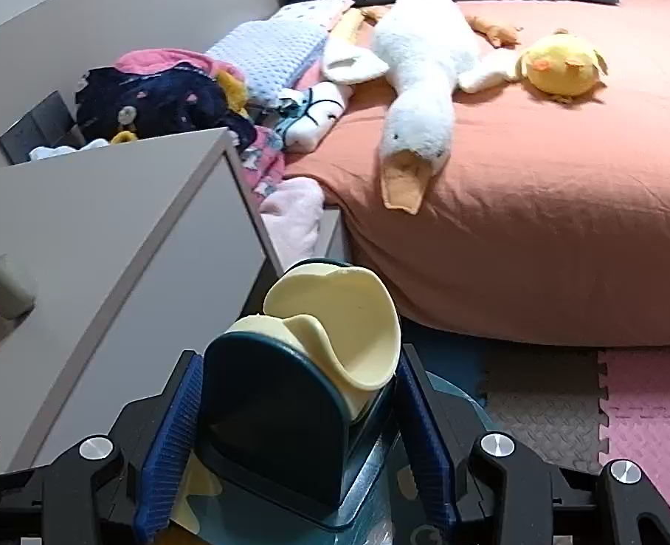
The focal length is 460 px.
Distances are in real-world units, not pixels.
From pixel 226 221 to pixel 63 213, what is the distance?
17.6cm

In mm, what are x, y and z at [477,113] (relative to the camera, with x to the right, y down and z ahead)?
(311, -335, 897)

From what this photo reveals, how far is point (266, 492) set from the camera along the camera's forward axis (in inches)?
4.01

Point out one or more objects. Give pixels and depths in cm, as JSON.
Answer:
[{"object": "pale yellow scoop", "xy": [348, 318], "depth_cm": 10.1}, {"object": "white goose plush", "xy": [418, 82], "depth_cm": 85.9}]

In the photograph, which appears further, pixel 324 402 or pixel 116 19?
pixel 116 19

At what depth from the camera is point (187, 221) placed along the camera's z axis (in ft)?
1.293

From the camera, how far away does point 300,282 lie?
10.4cm

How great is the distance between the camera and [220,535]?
94mm

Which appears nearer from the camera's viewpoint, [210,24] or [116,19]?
[116,19]

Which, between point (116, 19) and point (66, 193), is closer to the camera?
point (66, 193)

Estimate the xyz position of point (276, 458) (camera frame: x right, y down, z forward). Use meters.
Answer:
(-0.013, 0.043, 0.099)

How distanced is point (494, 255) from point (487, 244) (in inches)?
1.25

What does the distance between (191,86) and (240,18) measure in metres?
0.913

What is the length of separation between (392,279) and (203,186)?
1.852ft

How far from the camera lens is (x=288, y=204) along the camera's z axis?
2.566 ft

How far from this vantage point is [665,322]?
2.648 feet

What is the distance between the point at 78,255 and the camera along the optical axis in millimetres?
343

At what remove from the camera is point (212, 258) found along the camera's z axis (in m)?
0.441
